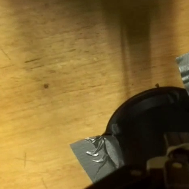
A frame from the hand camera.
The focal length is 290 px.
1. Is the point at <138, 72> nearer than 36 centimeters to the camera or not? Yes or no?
yes
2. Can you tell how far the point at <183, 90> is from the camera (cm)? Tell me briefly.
25.0 centimeters or so.
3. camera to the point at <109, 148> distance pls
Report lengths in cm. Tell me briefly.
Estimated at 27.8 centimeters.
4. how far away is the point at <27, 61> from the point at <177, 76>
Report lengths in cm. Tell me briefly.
12.1 centimeters
